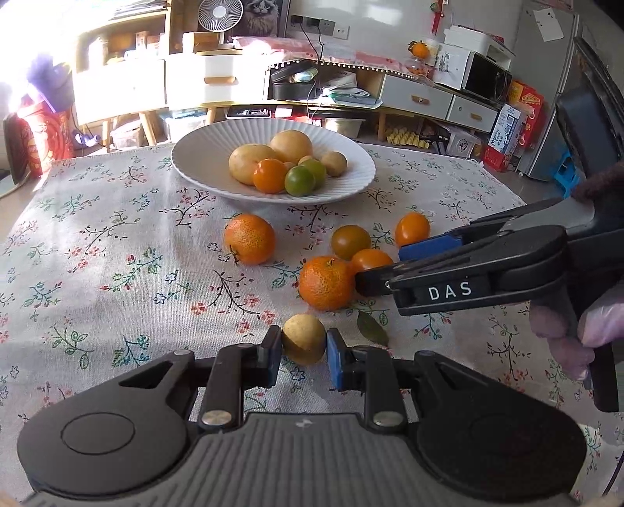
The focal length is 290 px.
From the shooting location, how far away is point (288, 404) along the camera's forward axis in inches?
5.64

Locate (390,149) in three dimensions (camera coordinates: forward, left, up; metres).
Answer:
(0.442, -0.146, 0.196)

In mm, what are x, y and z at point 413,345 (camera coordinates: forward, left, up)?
(180, -74, -53)

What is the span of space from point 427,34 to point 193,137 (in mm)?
1673

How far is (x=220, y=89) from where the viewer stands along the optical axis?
0.929m

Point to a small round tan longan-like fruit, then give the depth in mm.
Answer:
[303, 339], 142 mm

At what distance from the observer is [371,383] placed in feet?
0.255

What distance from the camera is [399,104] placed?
46.76 inches

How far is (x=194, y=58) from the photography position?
0.795 meters

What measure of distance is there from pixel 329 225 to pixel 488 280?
17.5 cm

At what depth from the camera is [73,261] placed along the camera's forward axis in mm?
182

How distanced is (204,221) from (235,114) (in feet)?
3.300

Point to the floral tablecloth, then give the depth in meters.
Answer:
(117, 273), 0.182 meters

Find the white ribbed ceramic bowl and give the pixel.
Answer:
[203,172]

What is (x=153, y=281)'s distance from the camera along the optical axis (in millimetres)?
185

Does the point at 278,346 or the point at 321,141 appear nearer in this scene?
the point at 278,346

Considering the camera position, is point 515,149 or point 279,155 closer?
point 279,155

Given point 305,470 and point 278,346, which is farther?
point 278,346

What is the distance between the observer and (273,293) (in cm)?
19.9

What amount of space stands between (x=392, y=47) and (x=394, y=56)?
5.7 cm
